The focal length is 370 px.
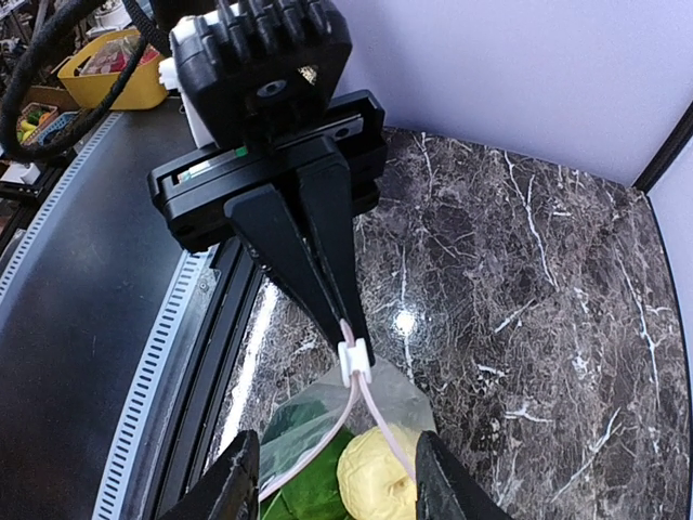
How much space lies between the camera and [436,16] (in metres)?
0.487

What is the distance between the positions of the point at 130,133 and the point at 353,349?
0.742m

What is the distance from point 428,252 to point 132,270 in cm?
43.5

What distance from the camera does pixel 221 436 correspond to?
15.26 inches

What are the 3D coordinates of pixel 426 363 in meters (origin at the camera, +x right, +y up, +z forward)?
(0.110, -0.126, 0.436)

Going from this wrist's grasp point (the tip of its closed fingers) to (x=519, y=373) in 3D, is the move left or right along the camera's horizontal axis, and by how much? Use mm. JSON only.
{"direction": "right", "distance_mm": 235}

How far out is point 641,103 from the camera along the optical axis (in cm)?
49.3

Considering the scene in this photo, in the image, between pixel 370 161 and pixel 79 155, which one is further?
pixel 79 155

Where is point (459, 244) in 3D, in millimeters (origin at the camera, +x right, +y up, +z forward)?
(180, 24, 524)

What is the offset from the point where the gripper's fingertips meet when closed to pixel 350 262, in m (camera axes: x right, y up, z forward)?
(0.005, 0.051, 0.040)

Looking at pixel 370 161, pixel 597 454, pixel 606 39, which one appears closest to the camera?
pixel 370 161

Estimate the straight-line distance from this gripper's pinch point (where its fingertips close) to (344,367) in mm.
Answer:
36

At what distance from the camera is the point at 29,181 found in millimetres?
588

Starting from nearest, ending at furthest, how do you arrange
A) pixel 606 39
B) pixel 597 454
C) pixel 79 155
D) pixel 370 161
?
pixel 370 161 → pixel 597 454 → pixel 606 39 → pixel 79 155

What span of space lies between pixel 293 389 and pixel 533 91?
623 millimetres

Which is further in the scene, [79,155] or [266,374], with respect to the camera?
[79,155]

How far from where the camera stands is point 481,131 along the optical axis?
661mm

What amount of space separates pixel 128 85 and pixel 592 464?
3.348 ft

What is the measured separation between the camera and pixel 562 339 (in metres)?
0.446

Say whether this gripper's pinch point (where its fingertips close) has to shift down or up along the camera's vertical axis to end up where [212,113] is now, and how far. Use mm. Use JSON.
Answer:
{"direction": "up", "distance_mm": 87}

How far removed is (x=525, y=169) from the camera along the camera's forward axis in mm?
609

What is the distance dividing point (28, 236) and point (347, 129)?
0.695 meters

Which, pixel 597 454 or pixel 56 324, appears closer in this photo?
pixel 597 454

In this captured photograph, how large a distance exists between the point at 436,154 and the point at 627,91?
401 mm

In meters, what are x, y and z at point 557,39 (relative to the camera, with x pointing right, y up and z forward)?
(0.362, 0.363, 0.460)

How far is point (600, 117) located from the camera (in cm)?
55.0

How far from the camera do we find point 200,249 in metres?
0.169
